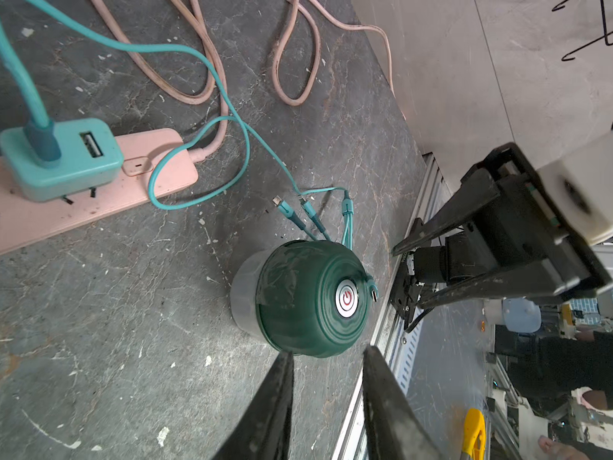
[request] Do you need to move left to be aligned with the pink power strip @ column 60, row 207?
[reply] Yes
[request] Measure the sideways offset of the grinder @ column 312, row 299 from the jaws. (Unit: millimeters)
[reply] 10 mm left to line up with the grinder @ column 312, row 299.
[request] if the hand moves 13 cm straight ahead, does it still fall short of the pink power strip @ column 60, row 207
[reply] No
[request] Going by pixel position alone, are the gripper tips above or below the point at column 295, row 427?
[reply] In the picture, the gripper tips are above the point at column 295, row 427.
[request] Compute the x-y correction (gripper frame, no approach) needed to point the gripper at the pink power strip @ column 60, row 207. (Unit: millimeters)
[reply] The sideways and vertical offset from the gripper's axis to the pink power strip @ column 60, row 207 is 158 mm left and 26 mm up.
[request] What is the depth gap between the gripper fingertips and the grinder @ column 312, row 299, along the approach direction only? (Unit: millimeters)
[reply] Roughly 64 mm.
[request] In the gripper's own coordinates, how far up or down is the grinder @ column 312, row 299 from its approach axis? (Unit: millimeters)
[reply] The gripper's vertical error to the grinder @ column 312, row 299, expressed in its own frame, is 30 mm down.
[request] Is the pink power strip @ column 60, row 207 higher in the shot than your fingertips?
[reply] Yes.
